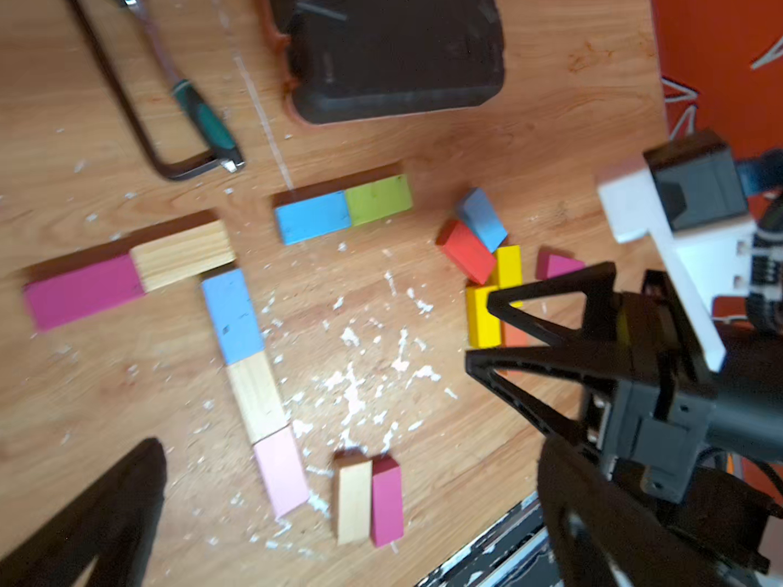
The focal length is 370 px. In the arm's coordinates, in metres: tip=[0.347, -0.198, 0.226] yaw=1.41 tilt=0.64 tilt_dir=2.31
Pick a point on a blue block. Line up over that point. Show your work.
Blue block: at (230, 307)
Going straight down, the gripper lands at: (242, 327)
Offset right in the picture ≈ -0.008 m
Offset up in the picture ≈ 0.014 m
Picture right, in the arm's axes = (cos(yaw), sin(yaw)) = (cos(1.41), sin(1.41)) = (0.160, 0.987)
Picture up, in the arm's axes = (-sin(yaw), cos(yaw)) = (-0.987, 0.160)
Move = offset right × picture right + offset up × picture up = -0.008 × (0.160, 0.987) + 0.014 × (-0.987, 0.160) = (-0.015, -0.006) m
Goal = tip + move = (0.347, -0.198) + (-0.015, -0.006) = (0.332, -0.204) m
Length of the move = √((-0.015)² + (-0.006)²) = 0.016 m
Lined up before the move (within 0.02 m)? 0.016 < 0.02, so yes
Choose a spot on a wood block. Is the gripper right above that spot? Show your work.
Wood block: at (189, 252)
Going straight down, the gripper lands at: (242, 327)
Offset right in the picture ≈ -0.035 m
Offset up in the picture ≈ 0.051 m
Picture right, in the arm's axes = (cos(yaw), sin(yaw)) = (cos(1.41), sin(1.41)) = (0.160, 0.987)
Picture up, in the arm's axes = (-sin(yaw), cos(yaw)) = (-0.987, 0.160)
Move = offset right × picture right + offset up × picture up = -0.035 × (0.160, 0.987) + 0.051 × (-0.987, 0.160) = (-0.056, -0.026) m
Goal = tip + move = (0.347, -0.198) + (-0.056, -0.026) = (0.291, -0.224) m
Length of the move = √((-0.056)² + (-0.026)²) = 0.062 m
Lined up (within 0.02 m)? 0.062 ≥ 0.02, so no
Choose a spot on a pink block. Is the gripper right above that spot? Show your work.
Pink block: at (87, 291)
Going straight down, the gripper lands at: (242, 327)
Offset right in the picture ≈ -0.094 m
Offset up in the picture ≈ 0.028 m
Picture right, in the arm's axes = (cos(yaw), sin(yaw)) = (cos(1.41), sin(1.41)) = (0.160, 0.987)
Picture up, in the arm's axes = (-sin(yaw), cos(yaw)) = (-0.987, 0.160)
Move = offset right × picture right + offset up × picture up = -0.094 × (0.160, 0.987) + 0.028 × (-0.987, 0.160) = (-0.043, -0.088) m
Goal = tip + move = (0.347, -0.198) + (-0.043, -0.088) = (0.304, -0.286) m
Length of the move = √((-0.043)² + (-0.088)²) = 0.098 m
Lined up (within 0.02 m)? 0.098 ≥ 0.02, so no
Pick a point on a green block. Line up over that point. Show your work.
Green block: at (376, 199)
Going straight down, the gripper lands at: (242, 327)
Offset right in the picture ≈ 0.111 m
Offset up in the picture ≈ 0.093 m
Picture right, in the arm's axes = (cos(yaw), sin(yaw)) = (cos(1.41), sin(1.41)) = (0.160, 0.987)
Picture up, in the arm's axes = (-sin(yaw), cos(yaw)) = (-0.987, 0.160)
Move = offset right × picture right + offset up × picture up = 0.111 × (0.160, 0.987) + 0.093 × (-0.987, 0.160) = (-0.074, 0.124) m
Goal = tip + move = (0.347, -0.198) + (-0.074, 0.124) = (0.273, -0.074) m
Length of the move = √((-0.074)² + 0.124²) = 0.144 m
Lined up before the move (within 0.02 m)? 0.144 ≥ 0.02, so no
